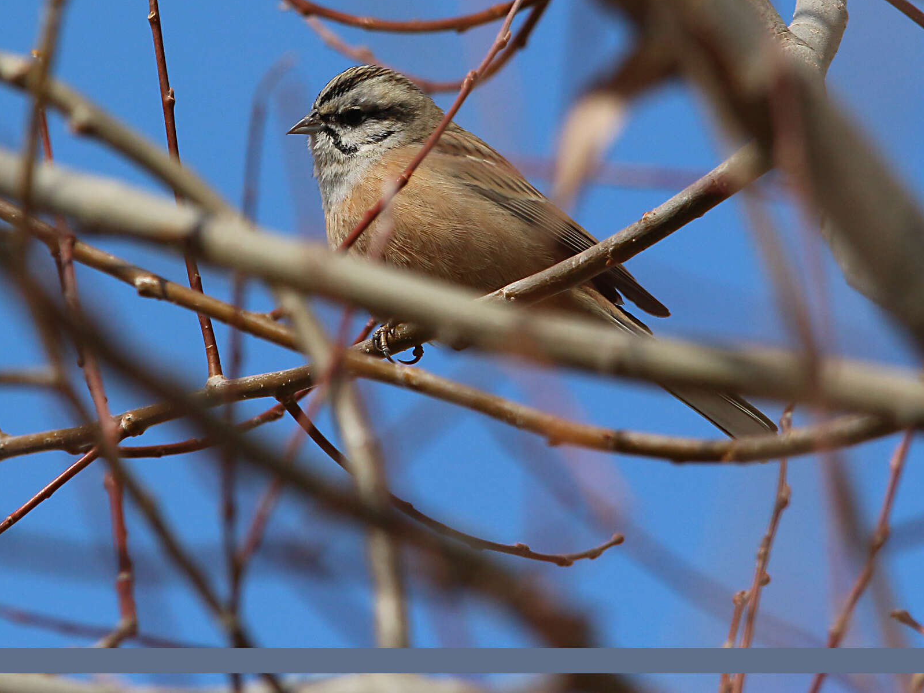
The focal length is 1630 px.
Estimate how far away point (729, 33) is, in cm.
20.3
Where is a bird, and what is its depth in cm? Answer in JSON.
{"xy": [466, 214], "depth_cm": 40.9}
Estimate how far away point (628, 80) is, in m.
0.21
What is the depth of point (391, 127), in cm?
44.8
